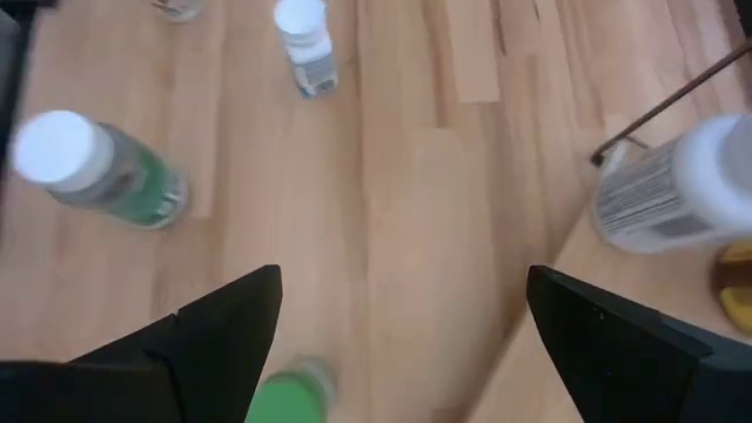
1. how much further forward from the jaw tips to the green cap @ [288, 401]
Around 6.6 centimetres.
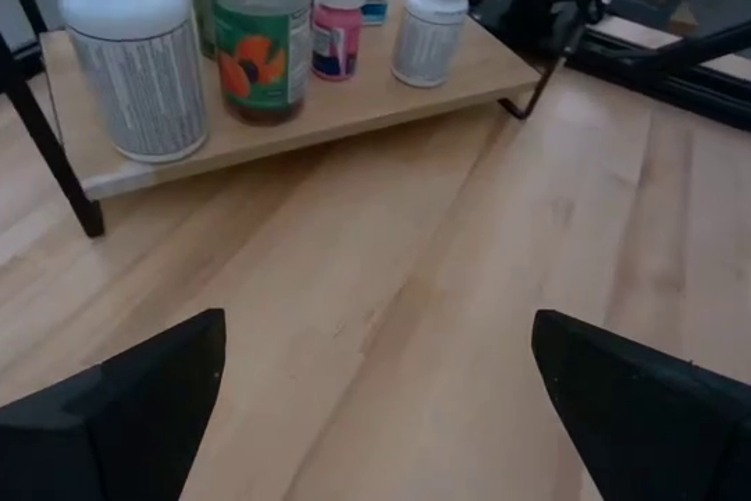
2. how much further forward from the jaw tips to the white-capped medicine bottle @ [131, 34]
Around 15.5 centimetres.
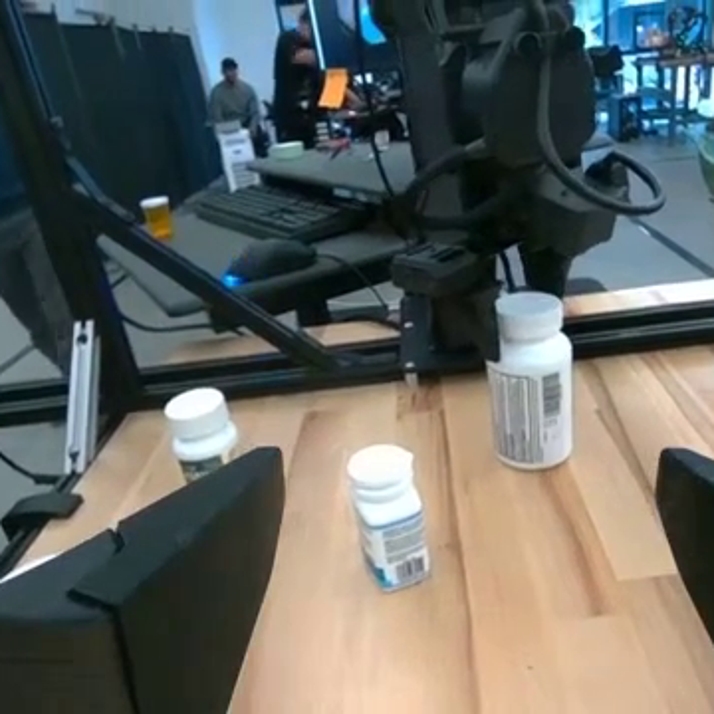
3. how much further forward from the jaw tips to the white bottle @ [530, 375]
Around 33.9 centimetres.
